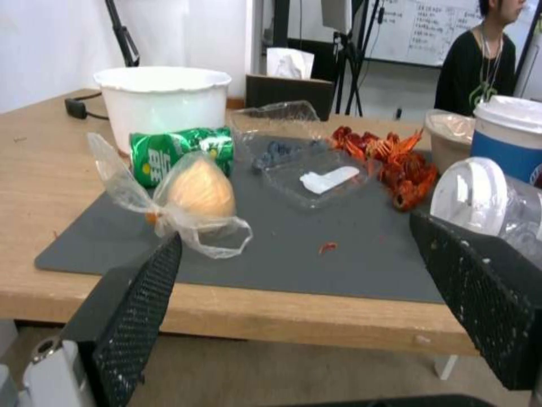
**quick q: the spot at pixel (189, 233) farther from cam than the spot at pixel (248, 17)? Answer yes or no.**
No.

**quick q: the spot at pixel (466, 237) farther from cam than the spot at pixel (48, 284)? Answer yes or no.**
No.

**quick q: the spot at pixel (78, 351) farther from cam than the spot at pixel (14, 143)? Answer yes or no.**
No.

